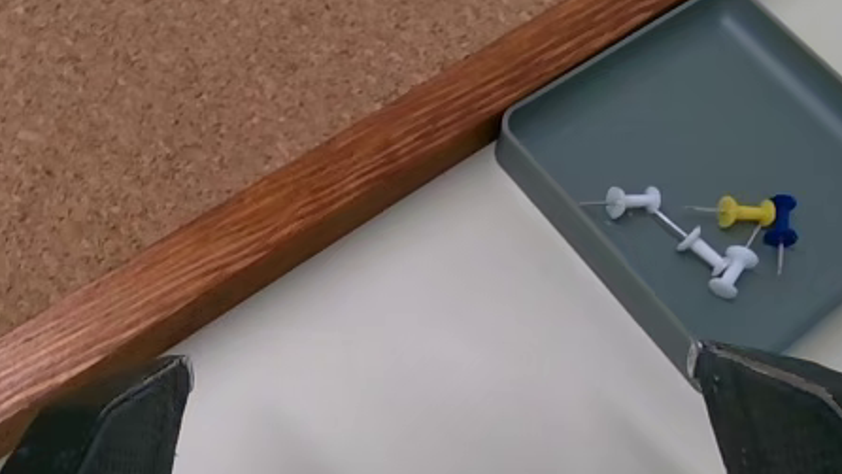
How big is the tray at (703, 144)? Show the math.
Actual span ≈ 8.7 cm
Opposite edges: (617, 45), (840, 302)
Span in pixels = √((840 − 617)² + (302 − 45)²) = 340 px
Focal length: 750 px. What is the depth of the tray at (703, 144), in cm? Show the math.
Distance = focal length × actual span / span in pixels = 750 × 8.7 / 340 = 19.2 cm
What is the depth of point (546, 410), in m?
0.17
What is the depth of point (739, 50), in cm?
20.9
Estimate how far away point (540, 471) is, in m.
0.16
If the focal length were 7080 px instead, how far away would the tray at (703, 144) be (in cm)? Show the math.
Distance = focal length × actual span / span in pixels = 7080 × 8.7 / 340 = 181.2 cm
